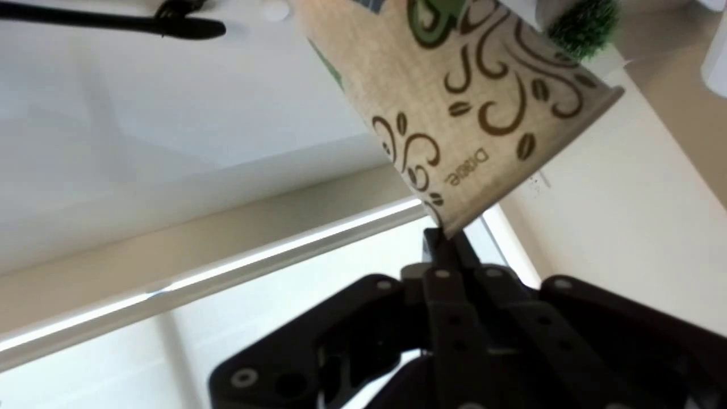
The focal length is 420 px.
Question: Find the distance between point (x=257, y=288) and the camera.
Answer: 39.2 inches.

Question: dist point (x=53, y=320) to point (x=120, y=302)?
Answer: 4.3 inches.

Question: Point (x=642, y=140) from point (x=709, y=187), distance?
Answer: 5.7 inches.

Question: Now determine: point (x=53, y=320) or point (x=65, y=97), which is farther from the camera?
Answer: Point (x=53, y=320).

